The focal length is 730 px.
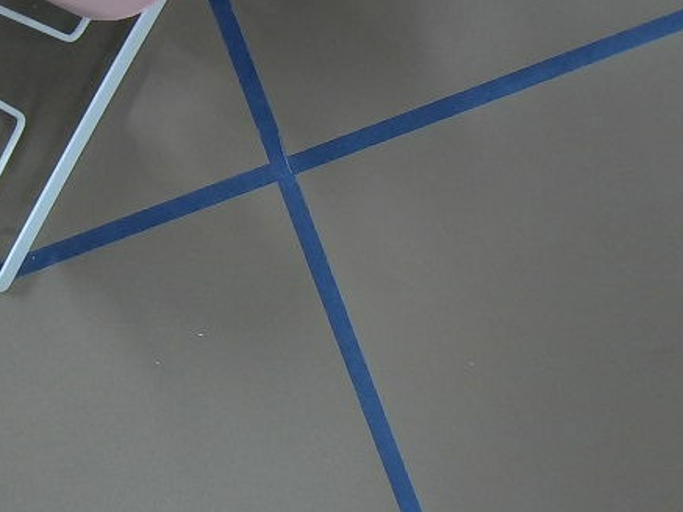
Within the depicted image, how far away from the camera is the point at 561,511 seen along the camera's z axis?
364 millimetres

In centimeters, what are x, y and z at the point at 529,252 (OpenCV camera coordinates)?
(9.5, -0.2, 36.2)

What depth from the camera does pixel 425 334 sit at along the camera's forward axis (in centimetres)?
36.7

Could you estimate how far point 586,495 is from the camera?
363 millimetres

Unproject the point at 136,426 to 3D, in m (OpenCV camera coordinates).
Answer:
(-0.103, 0.087, 0.377)

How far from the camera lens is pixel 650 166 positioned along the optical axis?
356mm

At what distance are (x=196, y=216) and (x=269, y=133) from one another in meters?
0.056

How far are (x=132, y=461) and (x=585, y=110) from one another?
0.951 feet

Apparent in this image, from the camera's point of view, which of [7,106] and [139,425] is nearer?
[7,106]

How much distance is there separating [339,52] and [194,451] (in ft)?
0.706

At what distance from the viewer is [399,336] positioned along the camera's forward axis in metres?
0.367

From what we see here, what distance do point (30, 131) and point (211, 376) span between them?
0.504 feet

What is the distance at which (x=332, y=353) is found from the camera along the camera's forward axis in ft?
1.213

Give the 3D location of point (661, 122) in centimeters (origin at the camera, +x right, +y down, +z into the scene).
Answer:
(16.1, -6.7, 35.5)

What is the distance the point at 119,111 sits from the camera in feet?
1.224

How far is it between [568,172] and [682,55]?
0.269 feet

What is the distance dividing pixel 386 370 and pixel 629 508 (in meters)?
0.141

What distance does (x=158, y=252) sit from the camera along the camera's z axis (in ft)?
1.227

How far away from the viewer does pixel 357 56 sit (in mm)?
364

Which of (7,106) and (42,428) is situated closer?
(7,106)
